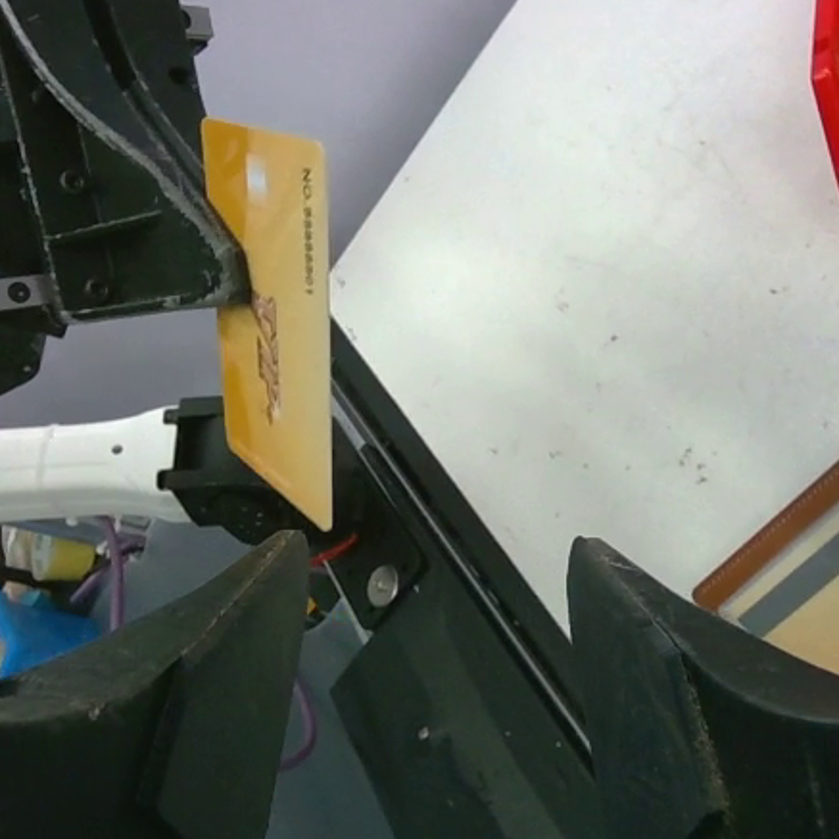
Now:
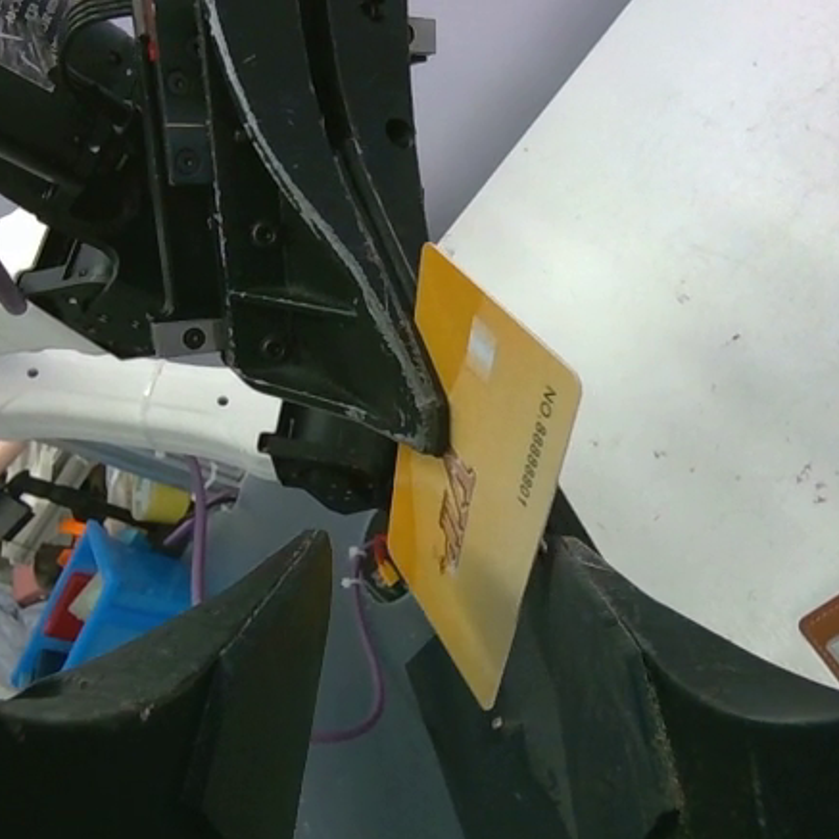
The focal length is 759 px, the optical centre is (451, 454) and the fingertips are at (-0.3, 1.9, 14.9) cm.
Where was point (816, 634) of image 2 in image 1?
[708, 601]
